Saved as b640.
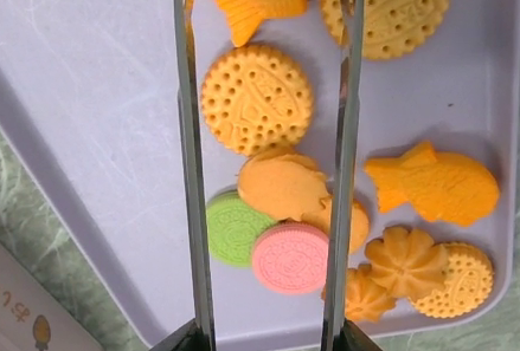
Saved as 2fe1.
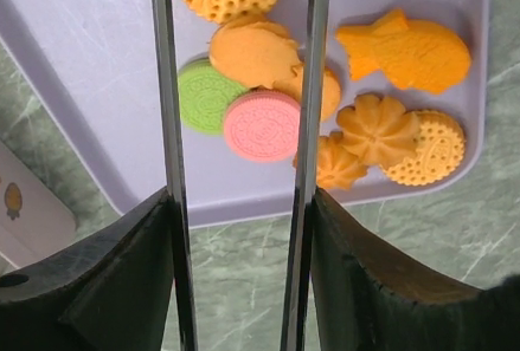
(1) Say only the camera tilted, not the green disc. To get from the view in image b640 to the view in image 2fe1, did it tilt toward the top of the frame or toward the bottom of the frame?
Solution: toward the bottom of the frame
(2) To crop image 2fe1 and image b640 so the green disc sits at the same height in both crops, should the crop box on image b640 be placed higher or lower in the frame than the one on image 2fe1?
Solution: lower
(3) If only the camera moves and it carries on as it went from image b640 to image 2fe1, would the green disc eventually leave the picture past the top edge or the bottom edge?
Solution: the top edge
